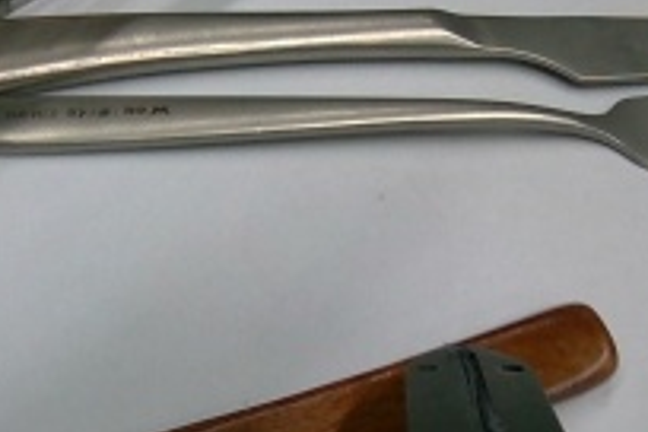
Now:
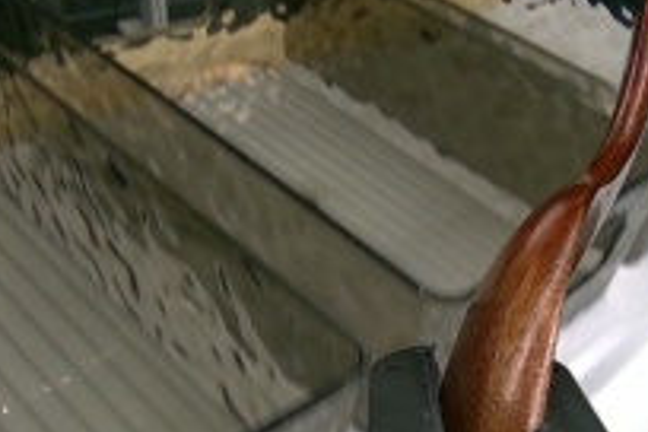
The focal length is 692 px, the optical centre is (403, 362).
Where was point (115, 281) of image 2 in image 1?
out of view
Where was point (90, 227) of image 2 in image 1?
out of view
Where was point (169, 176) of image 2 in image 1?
out of view
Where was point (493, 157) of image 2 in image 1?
out of view
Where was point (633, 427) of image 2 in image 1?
out of view
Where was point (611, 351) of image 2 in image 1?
out of view
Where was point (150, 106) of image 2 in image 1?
out of view
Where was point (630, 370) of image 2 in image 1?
out of view
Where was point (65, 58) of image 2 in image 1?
out of view
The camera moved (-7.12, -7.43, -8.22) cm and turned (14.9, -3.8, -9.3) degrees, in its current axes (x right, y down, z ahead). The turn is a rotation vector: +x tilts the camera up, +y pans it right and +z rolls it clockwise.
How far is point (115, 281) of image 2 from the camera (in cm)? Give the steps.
In image 1: out of view, so can't triangulate
Depth ≈ 25.4 cm
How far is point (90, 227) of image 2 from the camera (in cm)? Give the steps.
In image 1: out of view, so can't triangulate
Depth ≈ 24.7 cm
